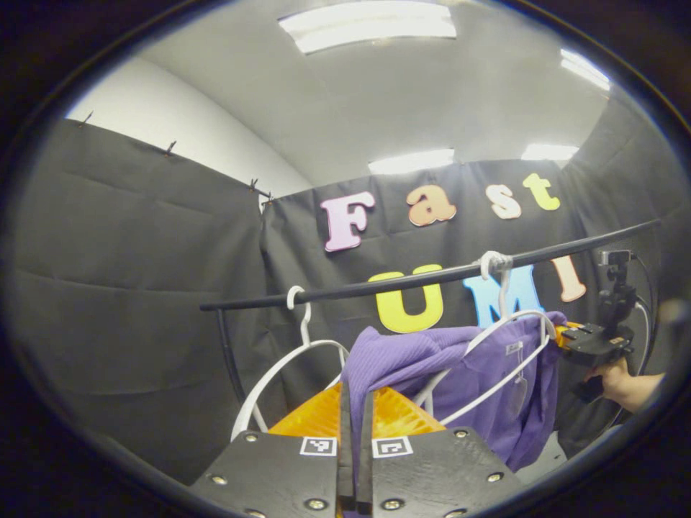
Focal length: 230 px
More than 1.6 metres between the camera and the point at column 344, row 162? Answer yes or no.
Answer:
yes
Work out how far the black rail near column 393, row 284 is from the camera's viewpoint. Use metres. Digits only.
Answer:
0.27
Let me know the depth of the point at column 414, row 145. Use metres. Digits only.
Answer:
2.40
